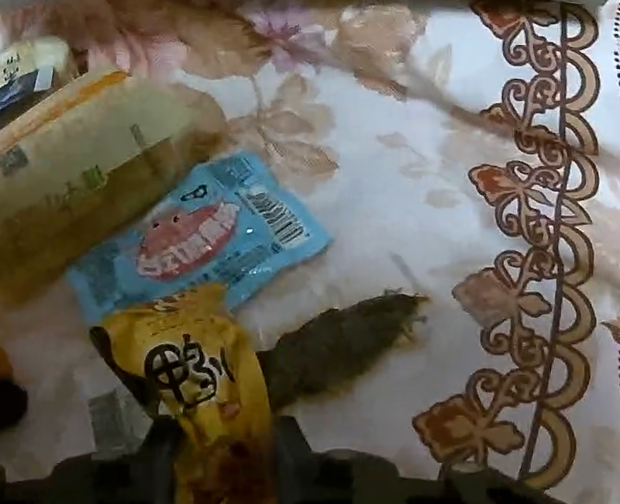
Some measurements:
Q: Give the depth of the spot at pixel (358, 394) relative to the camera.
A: 0.180 metres
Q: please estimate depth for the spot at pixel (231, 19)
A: 0.259 metres
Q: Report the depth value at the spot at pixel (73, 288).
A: 0.205 metres
